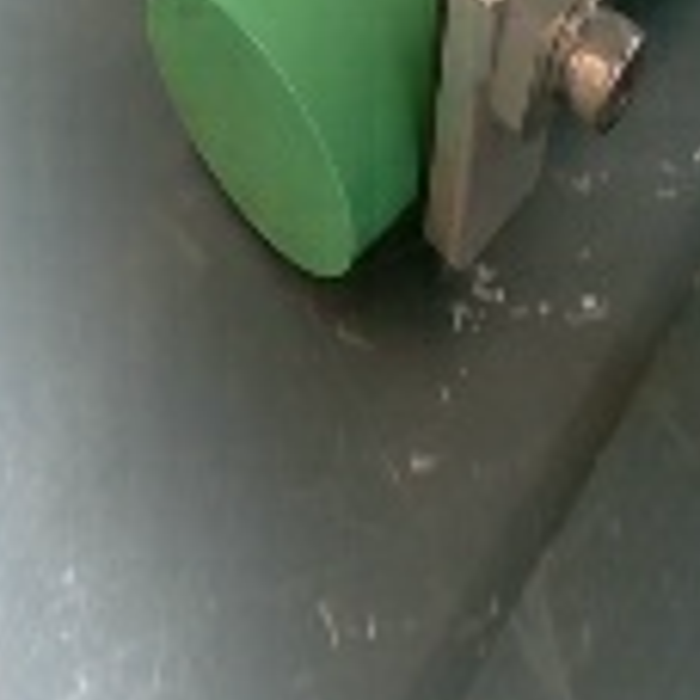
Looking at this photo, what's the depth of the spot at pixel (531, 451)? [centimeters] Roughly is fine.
It's about 14 centimeters away.
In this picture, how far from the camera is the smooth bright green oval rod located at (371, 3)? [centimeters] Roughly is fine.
About 12 centimeters.
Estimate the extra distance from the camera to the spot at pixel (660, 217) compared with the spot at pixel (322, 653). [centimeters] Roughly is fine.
3 centimeters more distance.
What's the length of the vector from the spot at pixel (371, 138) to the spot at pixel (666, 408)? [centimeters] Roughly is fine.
Straight line: 5 centimeters.
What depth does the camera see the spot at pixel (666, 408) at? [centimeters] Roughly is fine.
13 centimeters, roughly.
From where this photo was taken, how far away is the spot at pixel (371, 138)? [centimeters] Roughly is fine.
12 centimeters from the camera.
